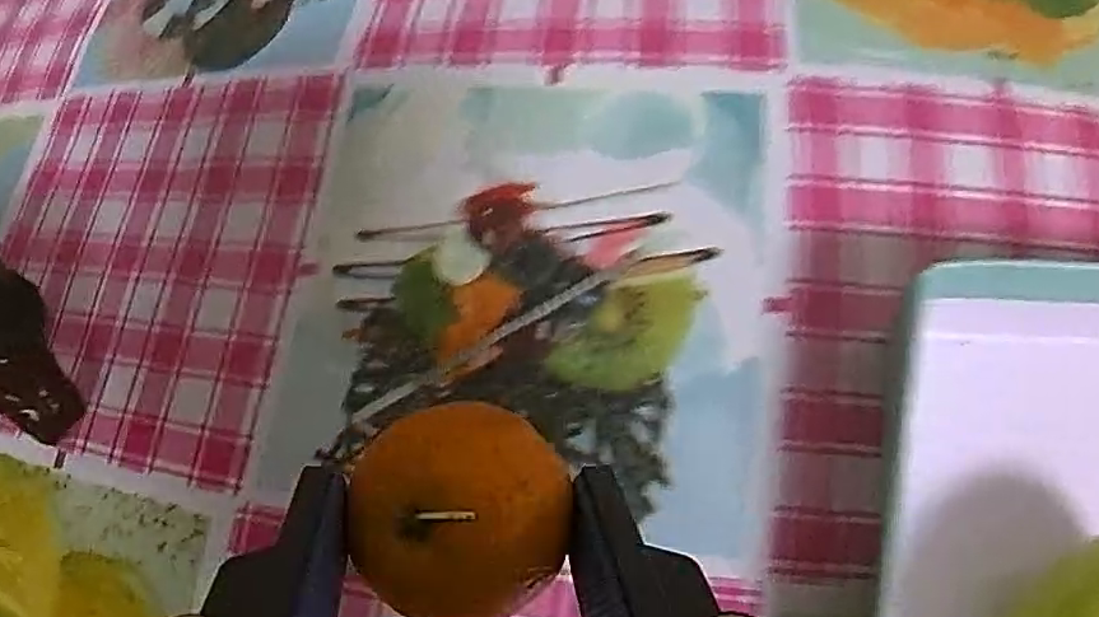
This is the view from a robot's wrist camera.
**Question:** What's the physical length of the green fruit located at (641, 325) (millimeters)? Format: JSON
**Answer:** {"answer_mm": 36}

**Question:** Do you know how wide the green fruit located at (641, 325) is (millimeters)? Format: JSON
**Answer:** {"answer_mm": 22}

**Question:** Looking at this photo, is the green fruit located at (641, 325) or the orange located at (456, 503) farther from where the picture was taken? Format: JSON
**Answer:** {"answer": "green fruit"}

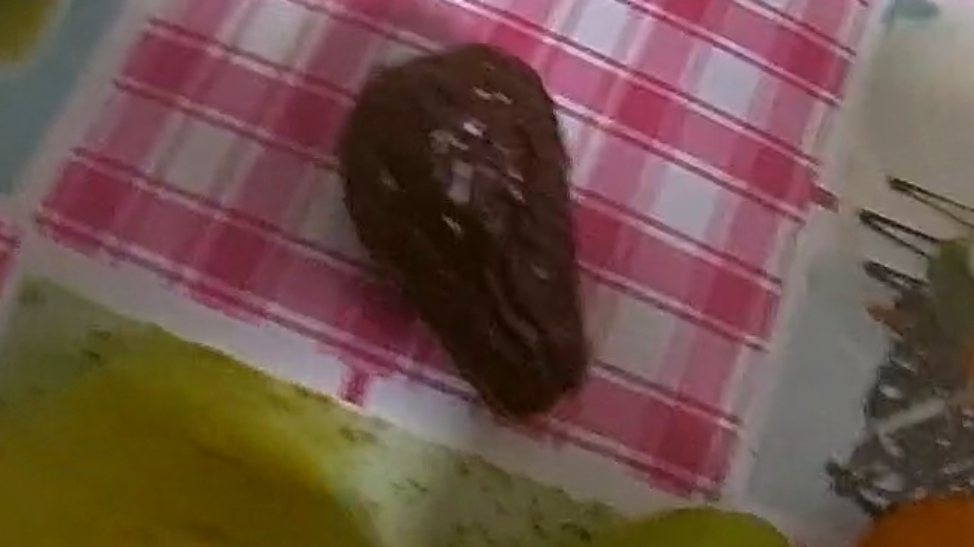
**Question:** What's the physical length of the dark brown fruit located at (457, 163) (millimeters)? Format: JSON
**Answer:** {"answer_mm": 49}

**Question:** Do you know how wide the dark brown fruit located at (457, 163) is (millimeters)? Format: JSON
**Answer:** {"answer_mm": 29}

